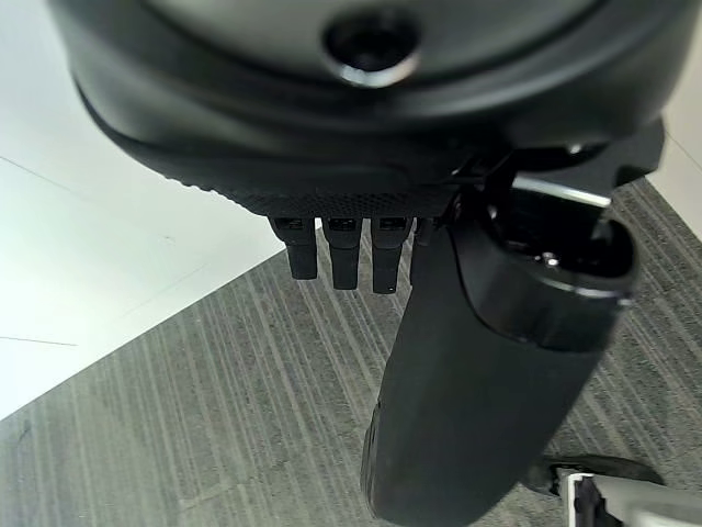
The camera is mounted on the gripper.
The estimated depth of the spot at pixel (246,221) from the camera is 64.8 centimeters.
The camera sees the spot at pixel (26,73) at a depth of 32.9 centimeters.
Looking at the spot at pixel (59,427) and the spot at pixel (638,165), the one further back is the spot at pixel (59,427).
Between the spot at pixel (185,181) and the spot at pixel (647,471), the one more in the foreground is the spot at pixel (185,181).
